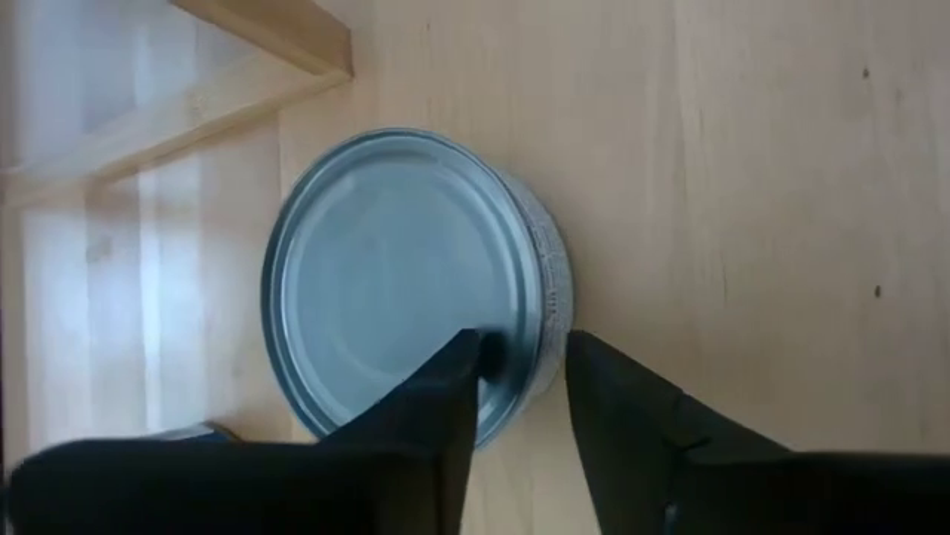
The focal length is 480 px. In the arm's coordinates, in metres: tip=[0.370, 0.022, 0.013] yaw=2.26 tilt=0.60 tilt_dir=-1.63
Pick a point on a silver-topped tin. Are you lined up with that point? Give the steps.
Silver-topped tin: pixel (401, 283)
Where the gripper would land if it went straight down: (523, 356)
Error right in the image ≈ -0.027 m
Error up in the image ≈ 0.017 m
Image right, in the arm's axes = (cos(yaw), sin(yaw)) = (cos(2.26), sin(2.26)) = (-0.636, 0.772)
Image up, in the arm's axes = (-sin(yaw), cos(yaw)) = (-0.772, -0.636)
Move = error right × image right + error up × image up = -0.027 × (-0.636, 0.772) + 0.017 × (-0.772, -0.636) = (0.004, -0.032) m
Target = tip + move = (0.370, 0.022) + (0.004, -0.032) = (0.374, -0.010) m
Distance to move = √(0.004² + (-0.032)²) = 0.032 m
Lined up (within 0.02 m)? 0.032 ≥ 0.02, so no
